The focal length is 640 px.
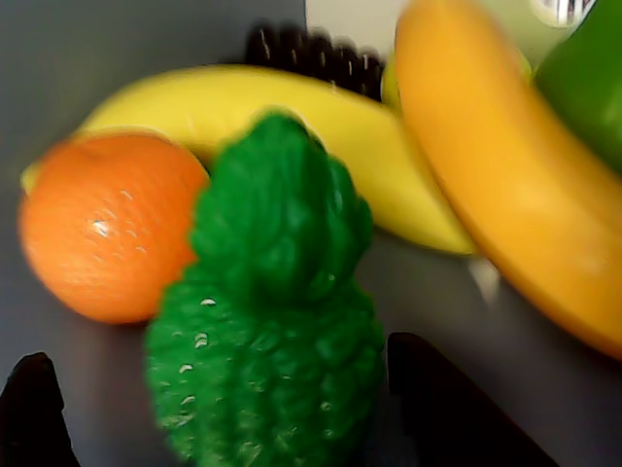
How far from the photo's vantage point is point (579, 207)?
0.415 ft

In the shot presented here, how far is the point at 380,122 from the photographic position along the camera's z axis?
0.544 feet

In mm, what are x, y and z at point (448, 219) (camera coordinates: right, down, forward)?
(28, -3, 157)

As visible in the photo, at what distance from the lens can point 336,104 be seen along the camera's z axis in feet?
0.556

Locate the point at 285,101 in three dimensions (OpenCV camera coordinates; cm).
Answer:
(-1.3, -3.4, 17.1)

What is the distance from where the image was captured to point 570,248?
0.418ft

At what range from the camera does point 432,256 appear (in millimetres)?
173

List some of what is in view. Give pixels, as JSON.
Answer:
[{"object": "green pineapple", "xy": [277, 332]}]

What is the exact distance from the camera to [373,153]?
16.2 cm

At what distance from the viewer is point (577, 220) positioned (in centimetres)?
12.6

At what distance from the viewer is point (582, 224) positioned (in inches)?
4.96
